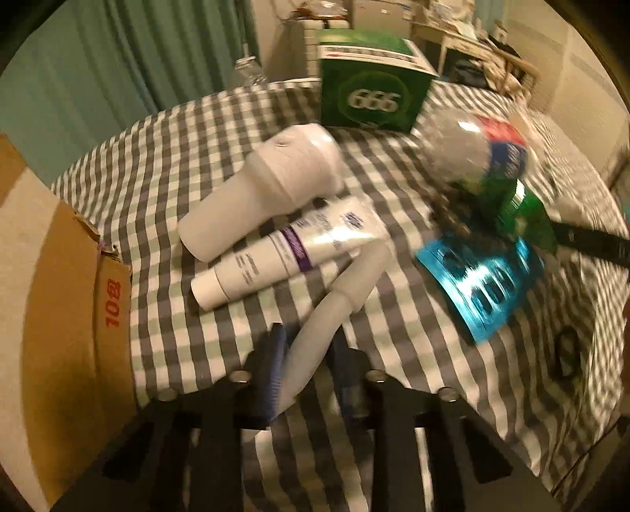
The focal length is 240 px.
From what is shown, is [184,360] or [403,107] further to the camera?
[403,107]

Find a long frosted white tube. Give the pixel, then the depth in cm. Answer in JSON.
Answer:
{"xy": [338, 299], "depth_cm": 11.4}

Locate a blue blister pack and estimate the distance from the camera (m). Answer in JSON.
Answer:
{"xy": [484, 283], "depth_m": 0.116}

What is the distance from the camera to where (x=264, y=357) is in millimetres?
93

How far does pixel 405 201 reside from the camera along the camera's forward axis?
0.15 metres

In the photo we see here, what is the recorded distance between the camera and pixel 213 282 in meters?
0.12

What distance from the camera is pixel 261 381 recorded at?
0.08 m

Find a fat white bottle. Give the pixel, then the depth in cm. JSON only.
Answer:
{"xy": [267, 188], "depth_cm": 11.4}

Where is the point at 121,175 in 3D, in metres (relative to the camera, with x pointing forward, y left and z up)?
(0.173, 0.180, 0.092)

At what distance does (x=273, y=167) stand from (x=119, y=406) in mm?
151

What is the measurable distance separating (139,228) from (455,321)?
0.22 metres

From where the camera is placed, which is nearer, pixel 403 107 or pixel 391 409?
pixel 391 409

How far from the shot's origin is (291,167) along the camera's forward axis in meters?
0.11

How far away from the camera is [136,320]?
0.13 meters

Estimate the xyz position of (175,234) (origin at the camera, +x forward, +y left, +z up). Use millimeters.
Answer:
(147, 89, 23)

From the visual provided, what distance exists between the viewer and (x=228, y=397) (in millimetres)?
68

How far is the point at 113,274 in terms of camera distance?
11.5 centimetres

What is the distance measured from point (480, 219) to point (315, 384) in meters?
0.14

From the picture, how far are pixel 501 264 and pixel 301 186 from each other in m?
0.13

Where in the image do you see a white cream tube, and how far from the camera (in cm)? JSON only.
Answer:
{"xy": [283, 256], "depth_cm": 12.5}

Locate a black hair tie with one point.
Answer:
(567, 355)

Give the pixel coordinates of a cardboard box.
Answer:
(51, 315)

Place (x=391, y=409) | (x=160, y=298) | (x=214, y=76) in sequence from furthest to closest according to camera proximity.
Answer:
1. (x=214, y=76)
2. (x=160, y=298)
3. (x=391, y=409)
